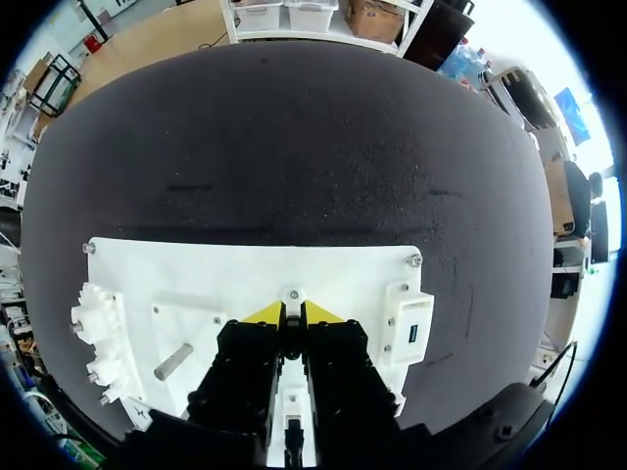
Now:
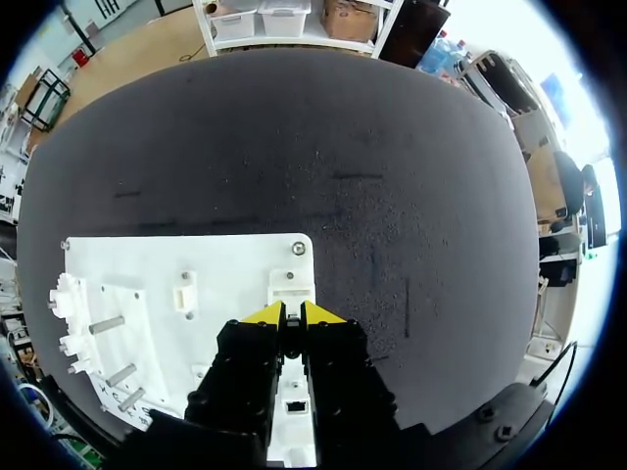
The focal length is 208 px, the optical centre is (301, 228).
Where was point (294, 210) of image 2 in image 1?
[404, 222]
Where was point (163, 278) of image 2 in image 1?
[257, 298]
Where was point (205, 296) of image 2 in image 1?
hidden
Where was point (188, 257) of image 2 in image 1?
[297, 272]
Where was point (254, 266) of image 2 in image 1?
[373, 281]
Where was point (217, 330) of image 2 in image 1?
hidden
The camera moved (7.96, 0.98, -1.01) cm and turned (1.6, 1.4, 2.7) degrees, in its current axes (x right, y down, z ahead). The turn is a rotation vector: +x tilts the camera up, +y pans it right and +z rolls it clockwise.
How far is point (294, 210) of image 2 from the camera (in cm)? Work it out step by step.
In image 1: (404, 222)
Lens distortion: too large to triangulate
Depth by eye ≈ 15.6 cm
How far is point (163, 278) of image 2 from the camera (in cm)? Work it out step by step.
In image 1: (257, 298)
Lens distortion: too large to triangulate
Depth by eye ≈ 13.3 cm
